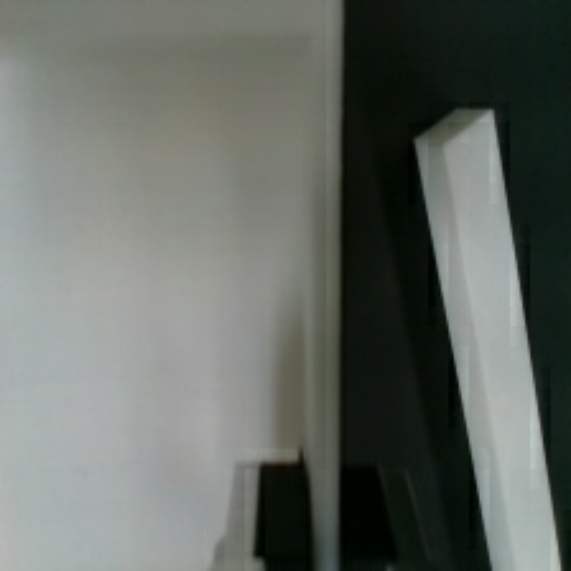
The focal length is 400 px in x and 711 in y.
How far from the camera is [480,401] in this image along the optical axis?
17.7 cm

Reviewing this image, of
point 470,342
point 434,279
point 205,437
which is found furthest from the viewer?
point 434,279

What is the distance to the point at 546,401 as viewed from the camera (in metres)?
0.206

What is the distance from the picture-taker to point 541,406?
8.12 inches

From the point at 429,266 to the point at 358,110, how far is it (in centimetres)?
5.5

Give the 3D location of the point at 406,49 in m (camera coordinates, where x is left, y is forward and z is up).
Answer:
(-0.052, 0.179, 0.058)

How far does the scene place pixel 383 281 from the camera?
0.192m

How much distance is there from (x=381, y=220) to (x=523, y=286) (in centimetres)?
7.4

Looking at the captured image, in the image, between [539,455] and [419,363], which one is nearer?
[539,455]

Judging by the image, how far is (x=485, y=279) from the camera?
0.537ft

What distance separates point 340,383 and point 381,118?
0.072 metres

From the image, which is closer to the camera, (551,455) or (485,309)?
(485,309)

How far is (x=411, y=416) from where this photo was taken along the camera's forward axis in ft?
0.663

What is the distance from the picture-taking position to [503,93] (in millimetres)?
184

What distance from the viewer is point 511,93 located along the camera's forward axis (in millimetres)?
184

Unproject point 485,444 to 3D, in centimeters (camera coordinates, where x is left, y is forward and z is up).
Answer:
(-8.9, 18.3, -4.2)

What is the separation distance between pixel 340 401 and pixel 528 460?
8.2cm

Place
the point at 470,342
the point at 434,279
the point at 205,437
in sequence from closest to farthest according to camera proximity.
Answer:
1. the point at 205,437
2. the point at 470,342
3. the point at 434,279

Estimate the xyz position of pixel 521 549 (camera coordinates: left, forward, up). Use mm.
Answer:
(-103, 179, -67)

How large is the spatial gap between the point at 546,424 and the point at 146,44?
21.2 centimetres

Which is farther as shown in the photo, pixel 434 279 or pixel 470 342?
pixel 434 279

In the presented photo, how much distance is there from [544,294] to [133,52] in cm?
19.3

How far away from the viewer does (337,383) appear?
0.194 m
